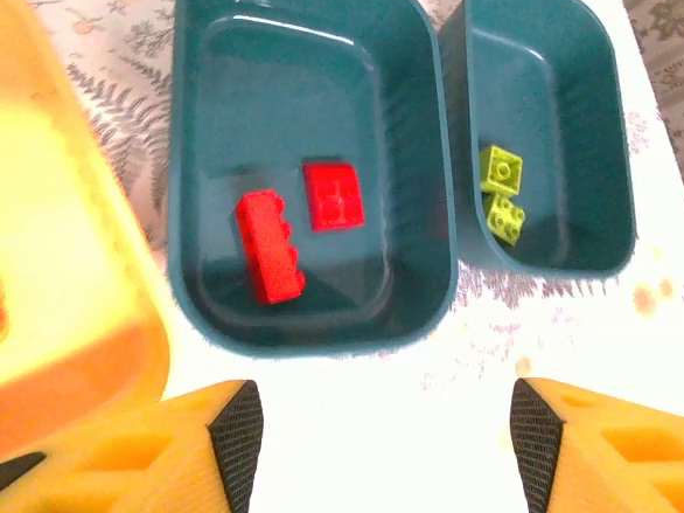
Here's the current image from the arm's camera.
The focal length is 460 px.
Suppose the orange tub at (70, 243) gets flicked horizontally so it crosses the whole picture before leaving. Does it go left or right?

Right.

With 12 o'clock as straight ahead, which is closer to the direction of the orange tub at (70, 243) for a viewer in front of the camera looking back at it: 9 o'clock or 3 o'clock?

3 o'clock.

